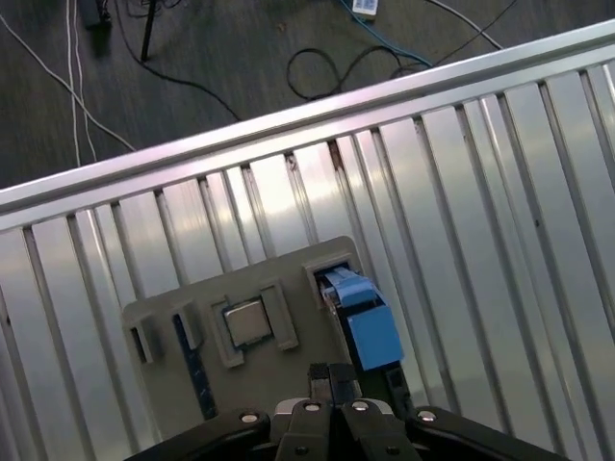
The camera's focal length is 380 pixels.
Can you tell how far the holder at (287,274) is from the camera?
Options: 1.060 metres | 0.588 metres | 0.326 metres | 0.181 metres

0.326 metres

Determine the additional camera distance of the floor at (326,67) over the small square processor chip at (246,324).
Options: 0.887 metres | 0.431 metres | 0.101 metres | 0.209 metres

0.887 metres

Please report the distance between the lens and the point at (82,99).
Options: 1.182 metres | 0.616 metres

1.182 metres

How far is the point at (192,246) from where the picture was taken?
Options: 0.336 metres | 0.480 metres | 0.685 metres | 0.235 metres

0.336 metres

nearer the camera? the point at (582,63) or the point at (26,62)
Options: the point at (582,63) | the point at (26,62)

the point at (582,63)

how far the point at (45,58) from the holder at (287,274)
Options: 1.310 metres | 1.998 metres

1.310 metres

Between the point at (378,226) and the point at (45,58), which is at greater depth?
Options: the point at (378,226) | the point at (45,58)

the point at (45,58)

